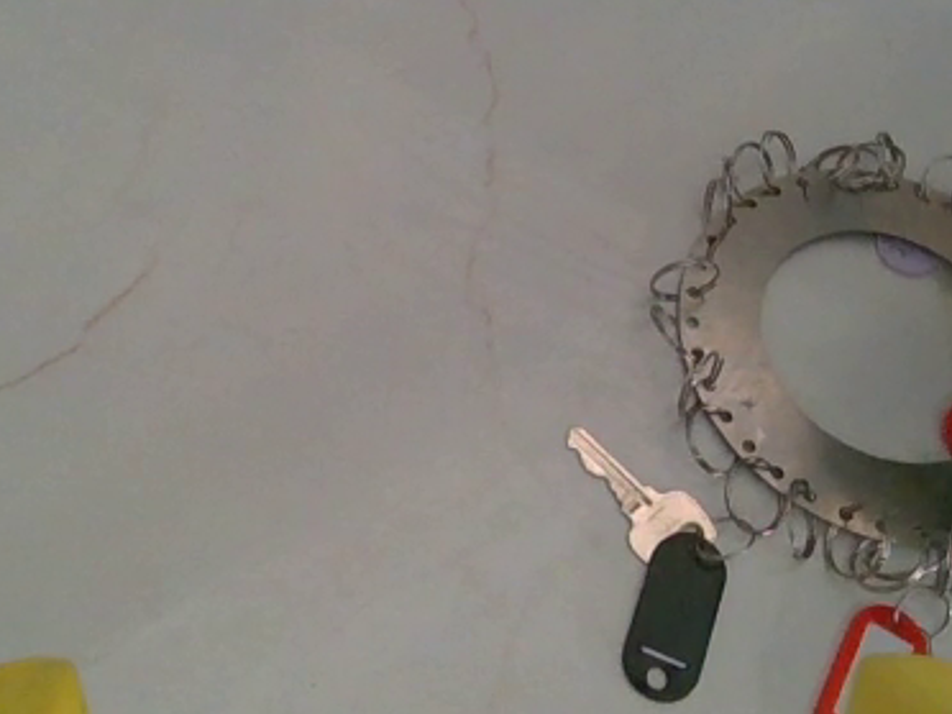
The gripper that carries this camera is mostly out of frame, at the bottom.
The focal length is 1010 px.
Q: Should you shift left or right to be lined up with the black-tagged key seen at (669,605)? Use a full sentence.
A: Horizontally, the black-tagged key seen at (669,605) is offset from the gripper to the right.
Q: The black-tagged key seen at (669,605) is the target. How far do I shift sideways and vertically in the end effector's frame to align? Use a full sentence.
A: The alignment correction needed for the black-tagged key seen at (669,605) in the tool frame is 2.3 inches to the right and 4.7 inches down.
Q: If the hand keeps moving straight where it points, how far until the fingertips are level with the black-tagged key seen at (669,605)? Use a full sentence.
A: The axial distance from the jaws to the black-tagged key seen at (669,605) is 6.0 inches.
